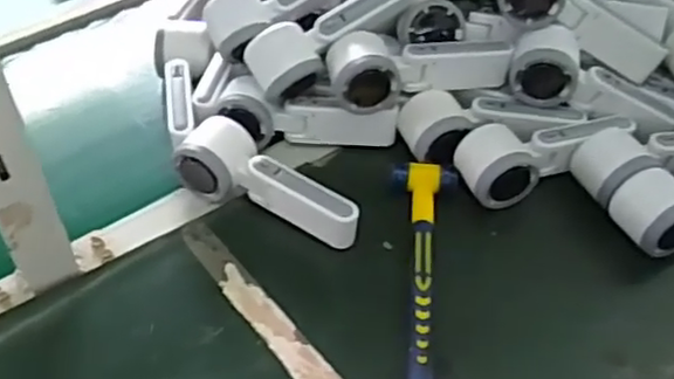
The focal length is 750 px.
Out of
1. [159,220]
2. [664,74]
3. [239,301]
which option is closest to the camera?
[239,301]

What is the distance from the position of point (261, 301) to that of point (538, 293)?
229mm

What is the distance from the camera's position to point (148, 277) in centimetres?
58.3

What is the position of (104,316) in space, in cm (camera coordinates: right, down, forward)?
(-17.1, 9.3, 54.5)

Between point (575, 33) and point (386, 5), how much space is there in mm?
176

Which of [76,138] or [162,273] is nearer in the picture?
[162,273]

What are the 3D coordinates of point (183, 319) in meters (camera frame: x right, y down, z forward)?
(-0.117, 0.099, 0.565)

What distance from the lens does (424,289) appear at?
58.0 centimetres

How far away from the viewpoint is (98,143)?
2.291ft

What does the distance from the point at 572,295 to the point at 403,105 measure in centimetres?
22.2

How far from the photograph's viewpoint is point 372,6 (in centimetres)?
66.8

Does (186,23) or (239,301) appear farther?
(186,23)

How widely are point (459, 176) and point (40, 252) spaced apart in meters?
0.352

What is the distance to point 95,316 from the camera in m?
0.545

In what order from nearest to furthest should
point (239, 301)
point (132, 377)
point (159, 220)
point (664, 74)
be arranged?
point (132, 377) → point (239, 301) → point (159, 220) → point (664, 74)

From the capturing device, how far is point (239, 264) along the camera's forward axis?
612mm

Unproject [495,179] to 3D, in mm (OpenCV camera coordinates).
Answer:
(132, -8, 638)

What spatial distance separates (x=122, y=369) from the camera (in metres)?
0.530

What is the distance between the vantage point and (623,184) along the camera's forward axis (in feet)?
2.083

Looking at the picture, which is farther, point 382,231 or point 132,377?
point 382,231

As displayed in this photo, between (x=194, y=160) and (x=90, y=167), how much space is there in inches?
4.67

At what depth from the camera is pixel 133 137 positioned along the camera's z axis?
0.706m

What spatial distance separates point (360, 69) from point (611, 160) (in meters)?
0.224
